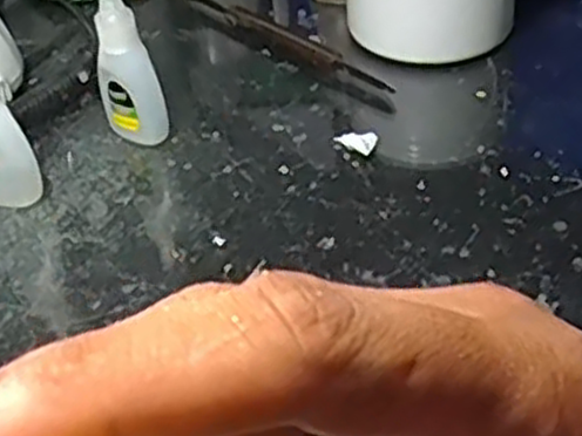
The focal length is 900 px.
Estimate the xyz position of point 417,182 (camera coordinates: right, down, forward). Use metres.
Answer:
(0.055, -0.016, 0.389)

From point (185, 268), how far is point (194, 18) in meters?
0.213

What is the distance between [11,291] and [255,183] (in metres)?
0.111

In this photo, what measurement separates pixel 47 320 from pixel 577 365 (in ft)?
0.830

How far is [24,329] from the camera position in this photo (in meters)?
0.343

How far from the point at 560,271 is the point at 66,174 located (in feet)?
0.733

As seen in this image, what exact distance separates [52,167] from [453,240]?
18.8 cm

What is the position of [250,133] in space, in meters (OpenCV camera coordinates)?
(-0.019, -0.040, 0.431)

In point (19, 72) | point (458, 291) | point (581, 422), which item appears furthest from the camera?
point (19, 72)

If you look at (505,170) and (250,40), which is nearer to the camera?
(505,170)

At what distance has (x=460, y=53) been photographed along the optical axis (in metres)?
0.458

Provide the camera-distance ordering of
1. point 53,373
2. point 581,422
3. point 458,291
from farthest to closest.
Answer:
point 458,291 → point 581,422 → point 53,373

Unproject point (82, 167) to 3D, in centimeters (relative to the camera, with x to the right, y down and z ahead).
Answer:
(-9.5, -2.3, 42.1)

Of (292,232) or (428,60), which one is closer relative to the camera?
(292,232)

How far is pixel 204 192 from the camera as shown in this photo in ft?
1.310

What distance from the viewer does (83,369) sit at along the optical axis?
109mm

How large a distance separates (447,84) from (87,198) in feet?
0.614

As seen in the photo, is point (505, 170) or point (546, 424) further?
point (505, 170)

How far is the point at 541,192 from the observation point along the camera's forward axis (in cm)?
37.9

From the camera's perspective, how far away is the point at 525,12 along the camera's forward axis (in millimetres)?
490

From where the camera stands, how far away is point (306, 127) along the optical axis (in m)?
0.430

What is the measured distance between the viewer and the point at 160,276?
0.359m

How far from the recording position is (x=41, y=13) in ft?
1.803
